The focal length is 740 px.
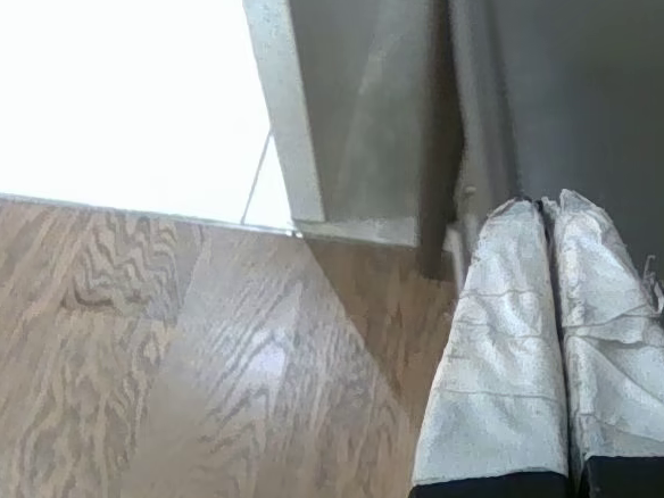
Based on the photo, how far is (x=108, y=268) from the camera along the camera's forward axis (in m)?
0.929

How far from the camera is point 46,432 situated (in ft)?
2.741

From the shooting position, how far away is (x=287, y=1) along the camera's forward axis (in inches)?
25.42

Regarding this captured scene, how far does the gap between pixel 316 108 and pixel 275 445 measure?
1.178ft

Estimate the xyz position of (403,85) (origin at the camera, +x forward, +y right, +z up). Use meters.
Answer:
(1.046, 0.102, 0.229)

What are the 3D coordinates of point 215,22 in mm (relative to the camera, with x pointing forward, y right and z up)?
(1120, -160, 325)

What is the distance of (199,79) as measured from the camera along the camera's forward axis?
3.505ft

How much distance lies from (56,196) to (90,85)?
0.580 feet

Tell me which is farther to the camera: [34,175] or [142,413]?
[34,175]

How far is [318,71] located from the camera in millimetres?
786

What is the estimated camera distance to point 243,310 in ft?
2.912

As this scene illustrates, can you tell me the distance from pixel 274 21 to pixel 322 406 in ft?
1.322

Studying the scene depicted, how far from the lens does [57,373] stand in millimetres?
868

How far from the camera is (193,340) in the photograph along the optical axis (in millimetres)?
873

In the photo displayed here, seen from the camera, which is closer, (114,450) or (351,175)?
(114,450)

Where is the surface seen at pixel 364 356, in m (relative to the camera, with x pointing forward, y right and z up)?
(0.851, 0.039, -0.122)

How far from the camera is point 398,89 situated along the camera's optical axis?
1.046 metres

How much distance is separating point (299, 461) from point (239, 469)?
0.061 meters

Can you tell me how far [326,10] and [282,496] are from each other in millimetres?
502

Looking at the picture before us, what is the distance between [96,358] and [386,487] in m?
0.348
